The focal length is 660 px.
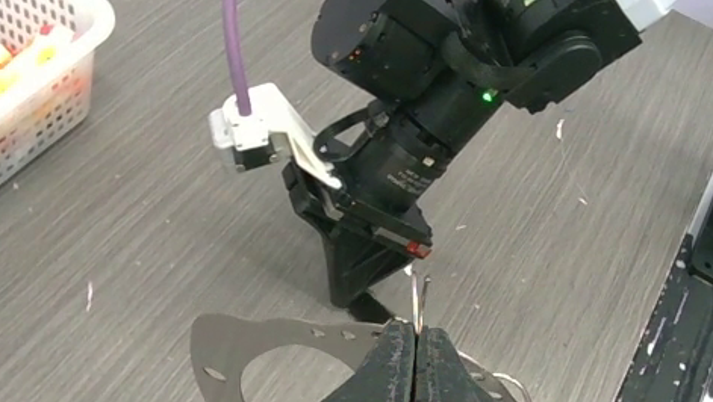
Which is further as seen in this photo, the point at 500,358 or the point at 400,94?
the point at 500,358

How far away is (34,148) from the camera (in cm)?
55.2

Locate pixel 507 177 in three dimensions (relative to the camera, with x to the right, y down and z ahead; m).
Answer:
(0.141, -0.022, 0.602)

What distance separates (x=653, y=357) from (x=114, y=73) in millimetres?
539

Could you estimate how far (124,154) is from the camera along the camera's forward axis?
0.581 m

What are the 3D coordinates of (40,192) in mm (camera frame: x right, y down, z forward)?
(-252, -5, 552)

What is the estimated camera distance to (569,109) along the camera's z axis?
0.663 m

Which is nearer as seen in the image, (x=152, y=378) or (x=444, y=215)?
(x=152, y=378)

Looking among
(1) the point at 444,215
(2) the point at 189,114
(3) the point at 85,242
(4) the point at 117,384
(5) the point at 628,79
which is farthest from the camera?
(5) the point at 628,79

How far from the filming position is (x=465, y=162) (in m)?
0.607

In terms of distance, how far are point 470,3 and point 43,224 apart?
14.54 inches

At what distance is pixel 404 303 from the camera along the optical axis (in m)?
0.514

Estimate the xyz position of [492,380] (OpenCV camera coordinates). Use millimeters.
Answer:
(103, 136, 479)

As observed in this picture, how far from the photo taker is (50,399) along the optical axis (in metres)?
0.451

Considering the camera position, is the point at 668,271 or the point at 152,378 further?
the point at 668,271

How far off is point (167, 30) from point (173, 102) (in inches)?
3.84

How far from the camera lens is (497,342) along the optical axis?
1.636 ft

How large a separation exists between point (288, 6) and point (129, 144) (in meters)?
0.238

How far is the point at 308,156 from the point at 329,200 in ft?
0.095

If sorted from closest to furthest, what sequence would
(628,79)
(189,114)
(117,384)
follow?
(117,384), (189,114), (628,79)

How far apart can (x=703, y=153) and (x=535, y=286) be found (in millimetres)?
264

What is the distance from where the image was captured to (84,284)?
0.504 meters

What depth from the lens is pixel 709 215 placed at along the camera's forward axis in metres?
0.585
